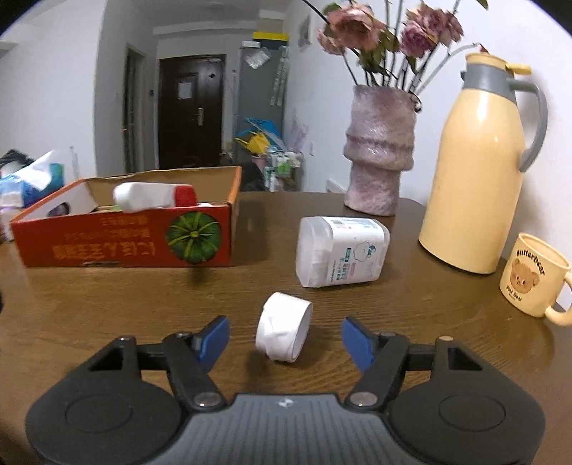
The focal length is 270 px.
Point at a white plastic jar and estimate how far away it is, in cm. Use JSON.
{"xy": [341, 251], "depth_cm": 24.2}
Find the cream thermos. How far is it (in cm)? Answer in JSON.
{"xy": [479, 165], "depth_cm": 25.4}
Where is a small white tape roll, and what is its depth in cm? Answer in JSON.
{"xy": [284, 331], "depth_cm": 15.9}
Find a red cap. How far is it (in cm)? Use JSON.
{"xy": [185, 195], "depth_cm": 33.8}
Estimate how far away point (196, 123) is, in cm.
398.3
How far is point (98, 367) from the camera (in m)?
0.064
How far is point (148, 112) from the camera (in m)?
3.400
